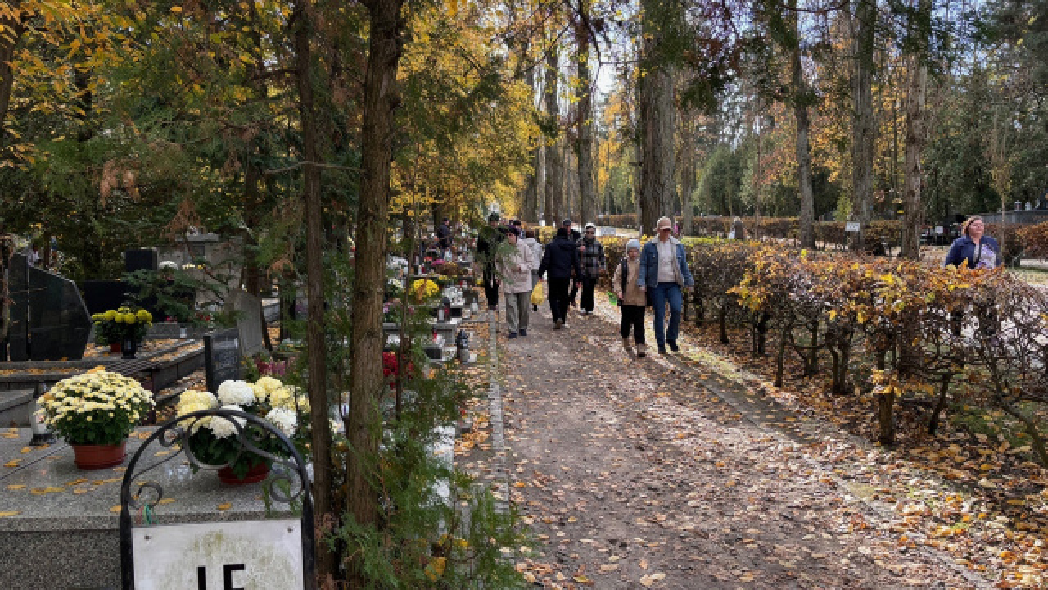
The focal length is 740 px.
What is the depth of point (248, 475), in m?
3.803
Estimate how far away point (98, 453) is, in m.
4.277
